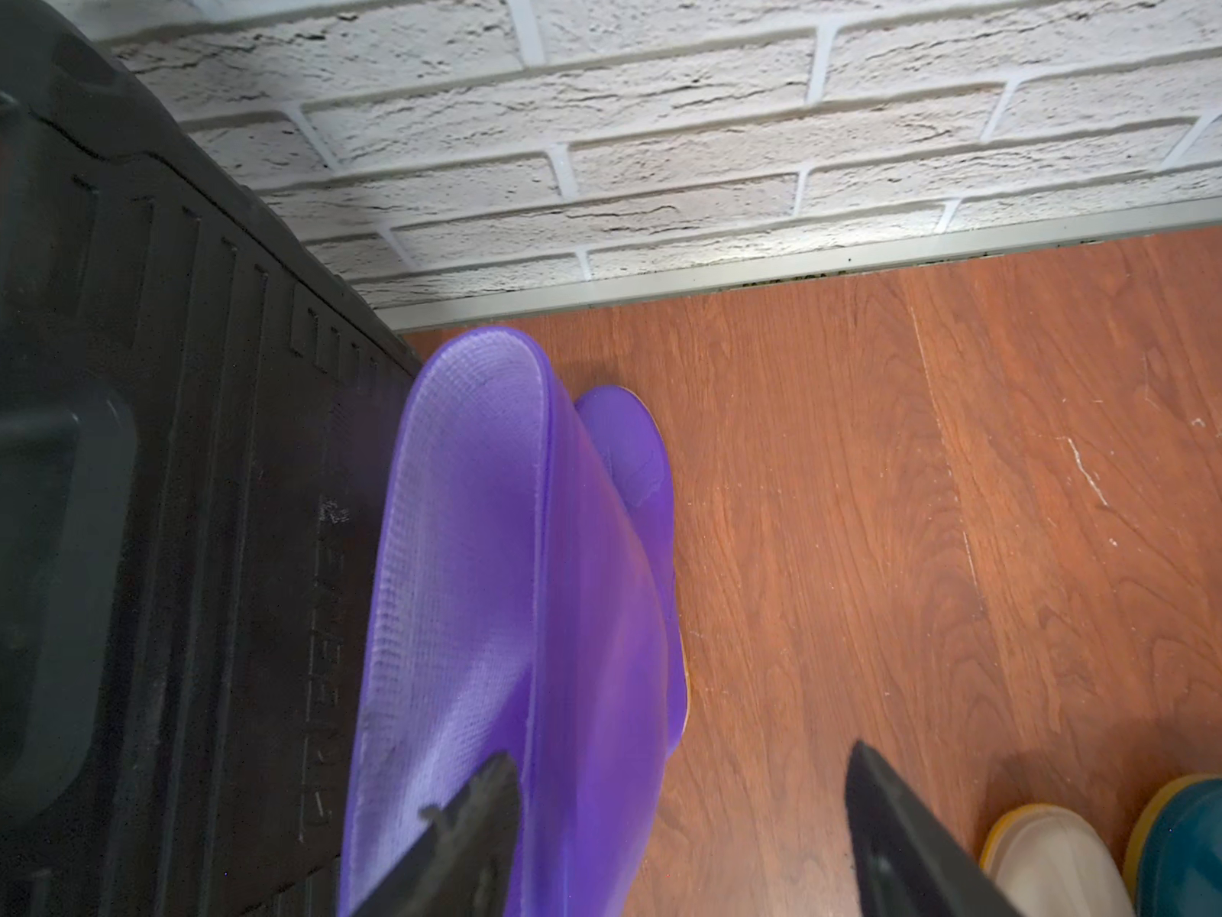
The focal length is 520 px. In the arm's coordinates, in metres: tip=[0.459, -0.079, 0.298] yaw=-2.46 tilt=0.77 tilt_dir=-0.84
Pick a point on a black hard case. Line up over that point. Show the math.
Black hard case: pixel (124, 476)
Where the gripper would land: (705, 674)
Offset right in the picture: about -0.191 m
Offset up in the picture: about 0.070 m
Picture right, in the arm's axes = (cos(yaw), sin(yaw)) = (cos(-2.46), sin(-2.46)) = (-0.777, -0.630)
Picture up, in the arm's axes = (-sin(yaw), cos(yaw)) = (0.630, -0.777)
Move = offset right * picture right + offset up * picture up = -0.191 * (-0.777, -0.630) + 0.070 * (0.630, -0.777) = (0.193, 0.066) m
New position = tip + move = (0.459, -0.079) + (0.193, 0.066) = (0.652, -0.013) m
Length of the move = sqrt(0.193^2 + 0.066^2) = 0.204 m
Lined up already (within 0.02 m)? 0.204 >= 0.02, so no
